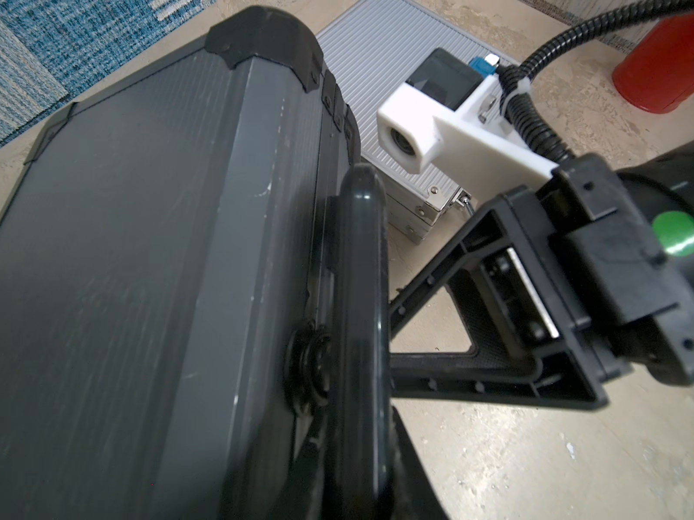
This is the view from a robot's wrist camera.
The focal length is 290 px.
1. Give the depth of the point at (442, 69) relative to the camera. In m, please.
0.137 m
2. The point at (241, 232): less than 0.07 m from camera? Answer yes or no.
No
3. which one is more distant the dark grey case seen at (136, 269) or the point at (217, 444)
The dark grey case seen at (136, 269)
